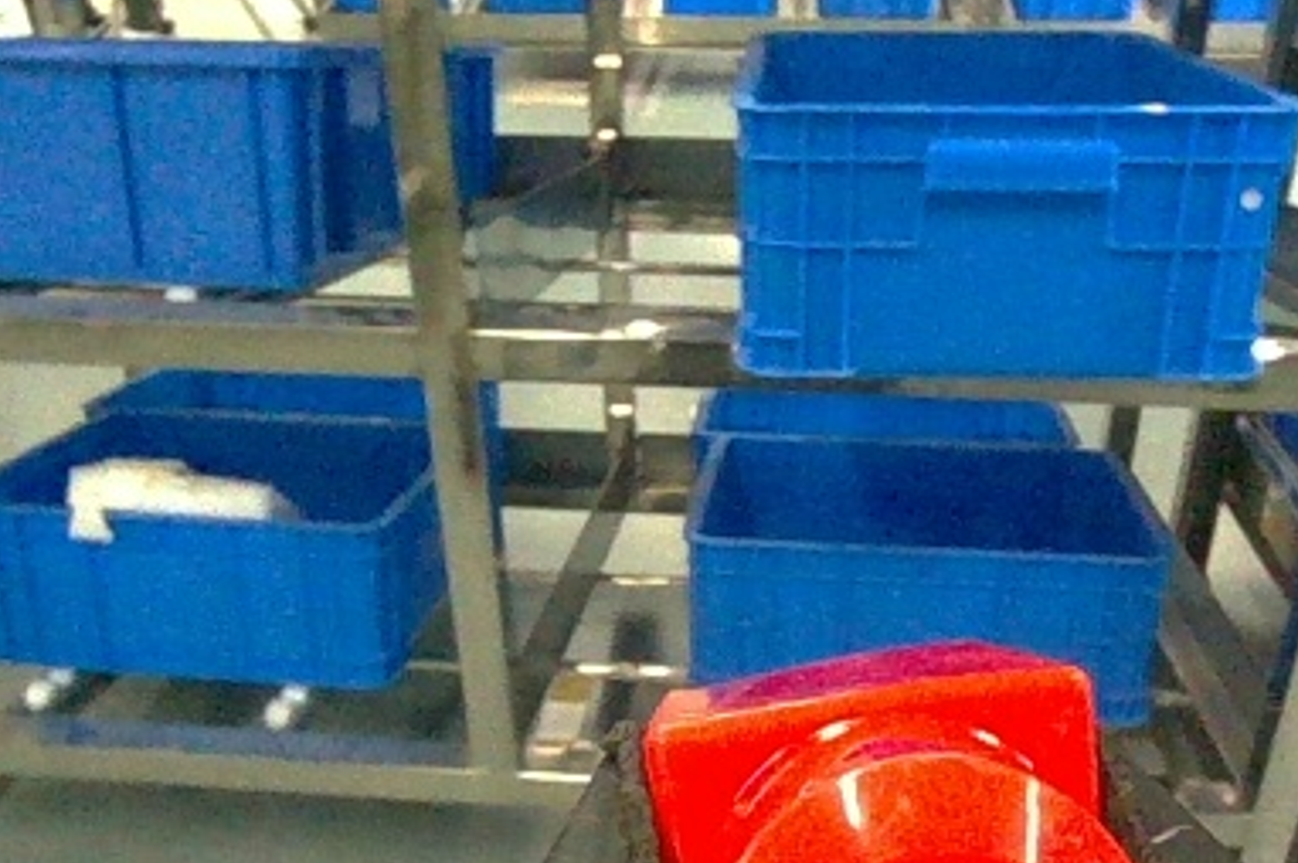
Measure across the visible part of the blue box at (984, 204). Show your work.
Physical size ≈ 31.3 cm
Endpoints: (737, 202), (1278, 207)
Size in pixels = sqrt((1278 - 737)^2 + (207 - 202)^2) = 541 px
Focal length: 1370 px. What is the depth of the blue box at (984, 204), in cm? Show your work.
Depth = focal length * physical size / size in pixels = 1370 * 31.3 / 541 = 79.3 cm
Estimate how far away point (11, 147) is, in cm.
99.1
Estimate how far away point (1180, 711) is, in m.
1.349
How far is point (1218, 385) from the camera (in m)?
0.913
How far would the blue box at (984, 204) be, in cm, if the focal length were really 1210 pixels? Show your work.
Depth = focal length * physical size / size in pixels = 1210 * 31.3 / 541 = 70.0 cm
